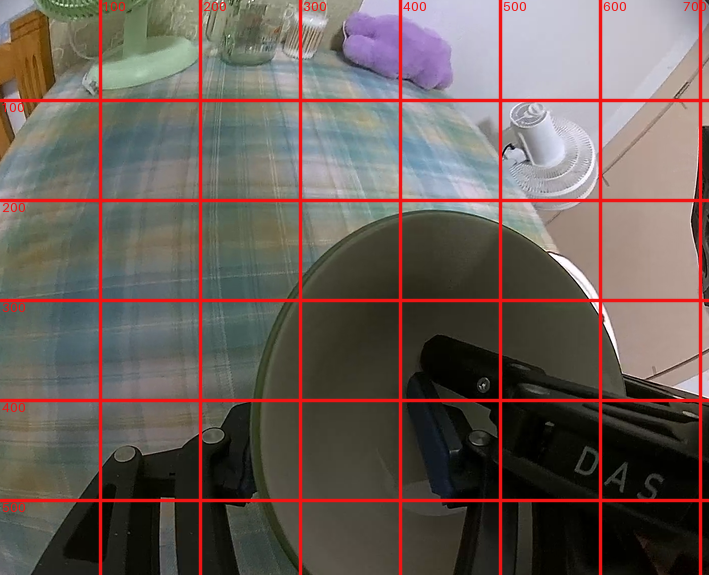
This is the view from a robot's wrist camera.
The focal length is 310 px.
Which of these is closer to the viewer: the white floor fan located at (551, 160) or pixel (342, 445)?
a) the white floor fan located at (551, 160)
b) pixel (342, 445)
b
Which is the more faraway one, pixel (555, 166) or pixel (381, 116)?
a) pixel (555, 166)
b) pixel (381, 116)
a
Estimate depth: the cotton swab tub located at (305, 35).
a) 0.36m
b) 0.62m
a
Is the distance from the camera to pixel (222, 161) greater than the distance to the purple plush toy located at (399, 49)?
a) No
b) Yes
a
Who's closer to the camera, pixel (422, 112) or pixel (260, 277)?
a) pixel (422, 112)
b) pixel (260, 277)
b
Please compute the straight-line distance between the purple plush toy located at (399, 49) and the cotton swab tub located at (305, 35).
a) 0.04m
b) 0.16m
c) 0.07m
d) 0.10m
b
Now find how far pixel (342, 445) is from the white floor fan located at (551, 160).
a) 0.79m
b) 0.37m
a
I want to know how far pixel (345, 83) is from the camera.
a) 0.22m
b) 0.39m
b
